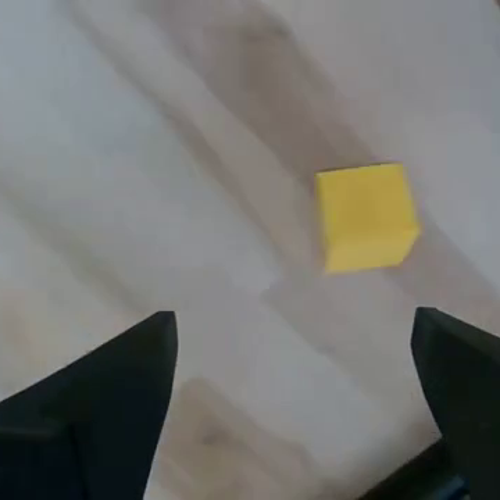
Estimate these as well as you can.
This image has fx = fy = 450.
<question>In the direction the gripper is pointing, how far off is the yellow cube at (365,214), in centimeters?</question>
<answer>6.6 cm.</answer>
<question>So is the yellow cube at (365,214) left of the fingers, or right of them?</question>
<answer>Right.</answer>
